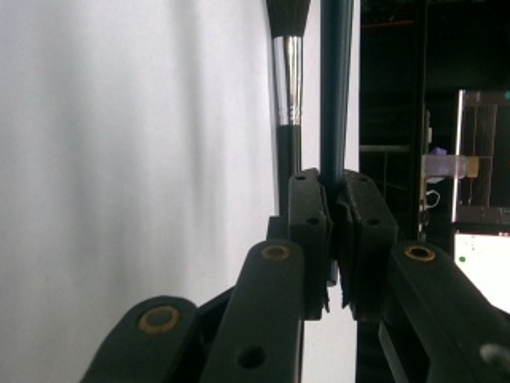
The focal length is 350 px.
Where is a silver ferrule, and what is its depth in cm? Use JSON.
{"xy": [287, 51], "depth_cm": 17.9}
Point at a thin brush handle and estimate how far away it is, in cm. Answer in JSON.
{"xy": [287, 134], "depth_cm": 18.4}
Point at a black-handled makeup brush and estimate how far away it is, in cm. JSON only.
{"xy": [282, 16], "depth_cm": 17.4}
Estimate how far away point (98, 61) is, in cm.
8.9
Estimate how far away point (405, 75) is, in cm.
164.1
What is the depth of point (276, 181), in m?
0.191
